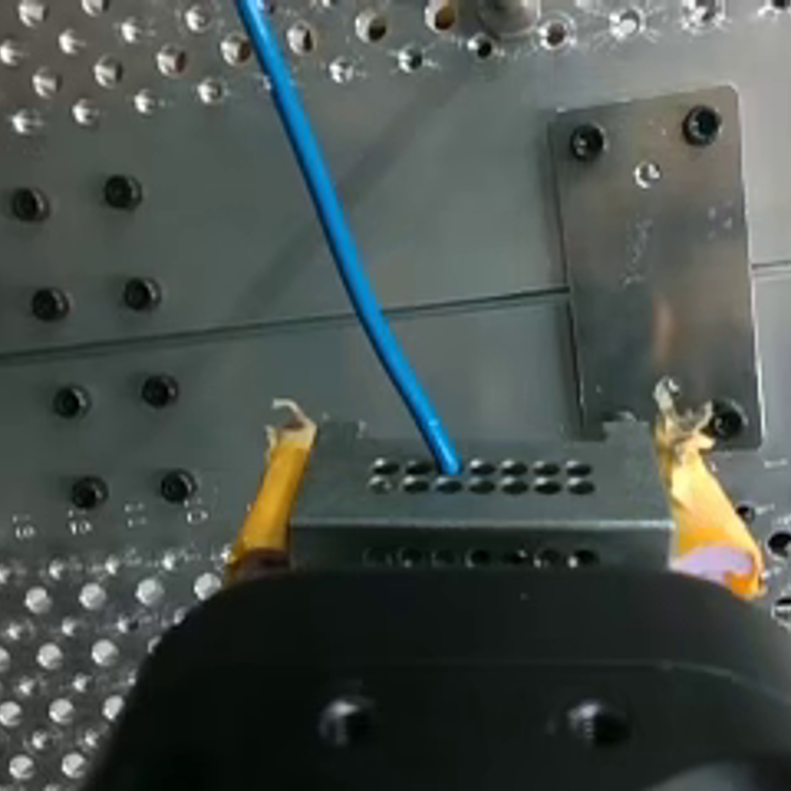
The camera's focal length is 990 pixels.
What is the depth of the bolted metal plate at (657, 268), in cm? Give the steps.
Real span ≈ 5.2 cm
Opposite edges: (569, 281), (749, 265)
Span in the image = √((749 − 569)² + (281 − 265)²) = 181 px
Depth = focal length × real span / span in the image = 990 × 5.2 / 181 = 28.4 cm
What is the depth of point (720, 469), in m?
0.304
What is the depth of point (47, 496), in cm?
32.5
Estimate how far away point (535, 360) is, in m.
0.299
